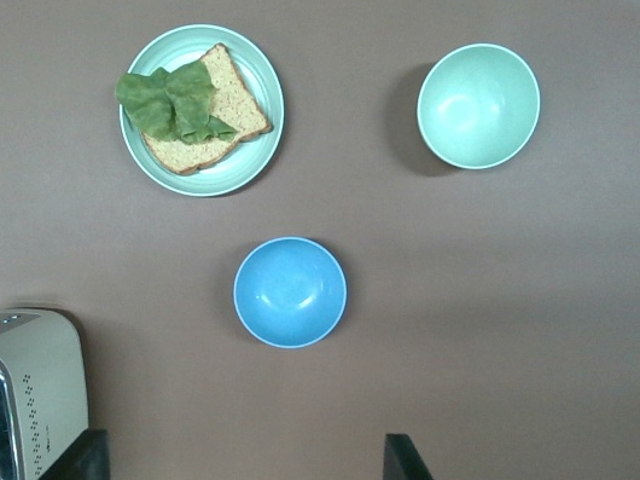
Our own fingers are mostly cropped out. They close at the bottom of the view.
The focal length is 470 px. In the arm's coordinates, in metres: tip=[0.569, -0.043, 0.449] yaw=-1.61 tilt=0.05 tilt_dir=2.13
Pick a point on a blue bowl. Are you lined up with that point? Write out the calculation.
Blue bowl: pixel (290, 291)
Where the gripper would land: (283, 289)
Error right in the picture ≈ 0.009 m
Error up in the picture ≈ -0.004 m
Picture right, in the arm's axes = (cos(yaw), sin(yaw)) = (cos(-1.61), sin(-1.61)) = (-0.039, -0.999)
Picture up, in the arm's axes = (-sin(yaw), cos(yaw)) = (0.999, -0.039)
Move = error right × picture right + error up × picture up = 0.009 × (-0.039, -0.999) + (-0.004) × (0.999, -0.039) = (-0.004, -0.009) m
New position = tip + move = (0.569, -0.043) + (-0.004, -0.009) = (0.565, -0.052) m
Length of the move = √((-0.004)² + (-0.009)²) = 0.010 m
Lined up (within 0.02 m)? 0.010 < 0.02, so yes
